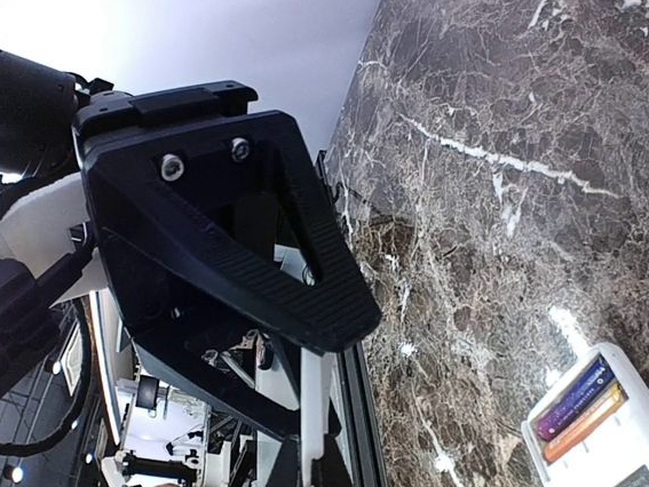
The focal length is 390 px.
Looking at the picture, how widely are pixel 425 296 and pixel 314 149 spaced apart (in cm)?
50.3

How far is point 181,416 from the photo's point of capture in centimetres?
313.4

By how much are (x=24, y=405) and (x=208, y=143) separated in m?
5.30

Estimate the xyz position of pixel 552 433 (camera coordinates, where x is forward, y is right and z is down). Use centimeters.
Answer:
(12.4, 9.0, 7.4)

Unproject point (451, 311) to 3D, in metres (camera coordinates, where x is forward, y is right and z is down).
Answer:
(0.237, 0.081, 0.043)

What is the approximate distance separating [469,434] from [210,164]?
0.621 ft

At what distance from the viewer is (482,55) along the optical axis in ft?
0.82

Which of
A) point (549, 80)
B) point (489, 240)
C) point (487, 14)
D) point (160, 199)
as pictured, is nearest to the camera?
point (160, 199)

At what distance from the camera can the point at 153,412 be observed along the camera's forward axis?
3.11 metres

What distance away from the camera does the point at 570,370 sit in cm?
12.5

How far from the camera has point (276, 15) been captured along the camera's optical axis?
56.9 centimetres

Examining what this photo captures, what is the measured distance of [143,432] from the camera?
3.03m

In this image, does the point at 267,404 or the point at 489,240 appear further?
the point at 489,240

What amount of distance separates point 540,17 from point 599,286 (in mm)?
163

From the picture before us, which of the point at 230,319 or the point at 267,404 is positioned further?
the point at 230,319

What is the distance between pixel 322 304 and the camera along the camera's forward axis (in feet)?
0.27

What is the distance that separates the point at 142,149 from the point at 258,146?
0.110ft

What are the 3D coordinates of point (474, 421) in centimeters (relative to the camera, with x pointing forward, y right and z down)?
(18.9, 8.3, 9.6)

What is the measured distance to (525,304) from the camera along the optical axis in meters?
0.18

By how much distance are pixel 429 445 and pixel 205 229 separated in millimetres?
210

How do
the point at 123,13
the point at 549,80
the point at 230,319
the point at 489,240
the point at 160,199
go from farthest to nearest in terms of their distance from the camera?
the point at 123,13 → the point at 489,240 → the point at 549,80 → the point at 230,319 → the point at 160,199

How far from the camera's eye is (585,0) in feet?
0.49

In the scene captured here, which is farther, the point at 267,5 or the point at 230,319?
the point at 267,5
